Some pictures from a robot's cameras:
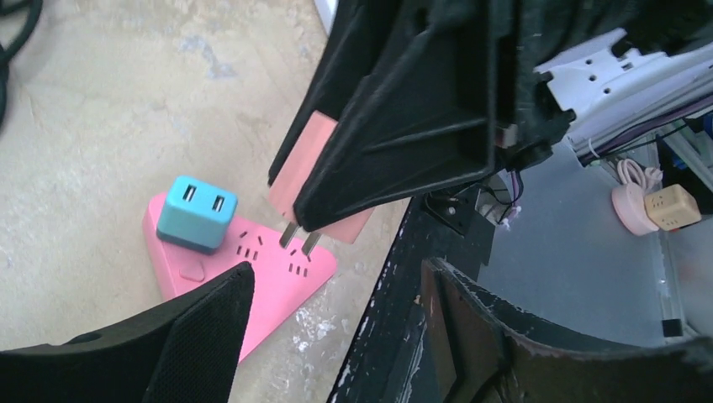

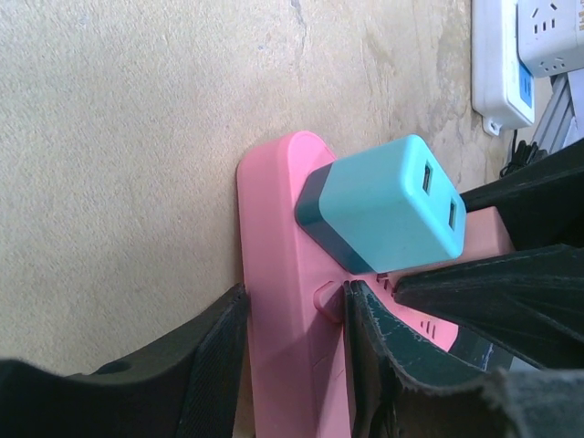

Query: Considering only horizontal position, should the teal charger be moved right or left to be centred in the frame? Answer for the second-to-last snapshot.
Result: right
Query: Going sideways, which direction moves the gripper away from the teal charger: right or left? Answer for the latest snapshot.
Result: left
